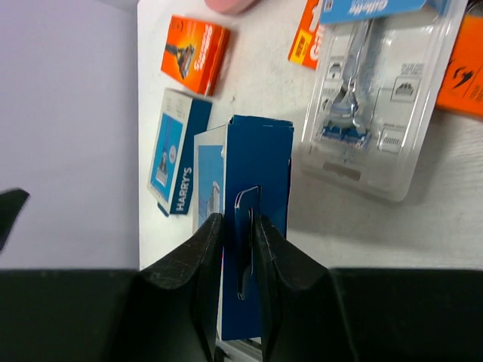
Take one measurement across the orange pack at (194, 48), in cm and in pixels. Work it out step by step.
Physical size ≈ 9.6 cm
Edges: (185, 85), (201, 21)
Apparent size = √((201 − 185)² + (85 − 21)²) = 66 px
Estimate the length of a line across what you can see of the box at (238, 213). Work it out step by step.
Physical size ≈ 11.1 cm
Edges: (230, 339), (245, 116)
Apparent size = √((245 − 230)² + (339 − 116)²) = 224 px
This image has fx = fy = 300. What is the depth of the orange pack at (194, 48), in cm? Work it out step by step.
Depth = focal length × physical size ÷ apparent size = 300 × 9.6 ÷ 66 = 43.6 cm
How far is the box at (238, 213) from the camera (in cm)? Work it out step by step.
Depth = focal length × physical size ÷ apparent size = 300 × 11.1 ÷ 224 = 14.9 cm
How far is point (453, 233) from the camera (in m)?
0.192
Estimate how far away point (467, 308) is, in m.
0.031
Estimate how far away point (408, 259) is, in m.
0.213
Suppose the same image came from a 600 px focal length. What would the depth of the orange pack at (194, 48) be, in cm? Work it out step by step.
Depth = focal length × physical size ÷ apparent size = 600 × 9.6 ÷ 66 = 87.3 cm
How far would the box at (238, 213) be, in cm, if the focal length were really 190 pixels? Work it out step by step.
Depth = focal length × physical size ÷ apparent size = 190 × 11.1 ÷ 224 = 9.4 cm
